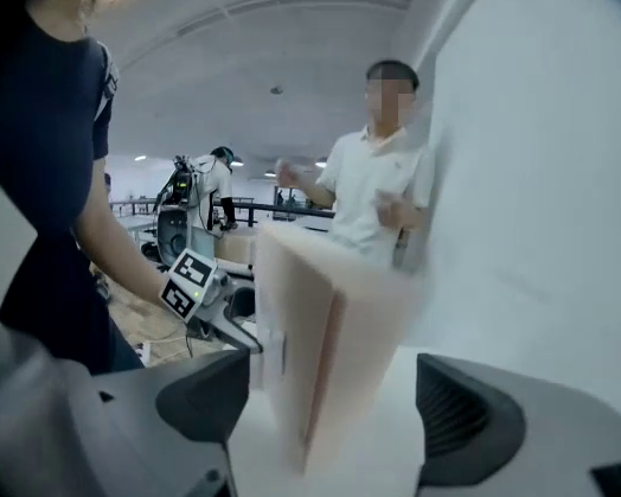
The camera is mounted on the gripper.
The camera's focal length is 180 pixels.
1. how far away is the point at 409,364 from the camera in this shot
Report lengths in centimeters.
Depth: 37.0 cm.
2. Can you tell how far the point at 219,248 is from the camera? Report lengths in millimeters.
The point at 219,248 sits about 1704 mm away.
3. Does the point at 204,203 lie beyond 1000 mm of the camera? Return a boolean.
true
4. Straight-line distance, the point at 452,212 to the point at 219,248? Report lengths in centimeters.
They're about 183.6 cm apart.
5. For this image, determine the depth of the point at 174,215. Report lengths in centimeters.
Roughly 116.3 cm.
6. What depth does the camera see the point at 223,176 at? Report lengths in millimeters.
About 1379 mm from the camera.
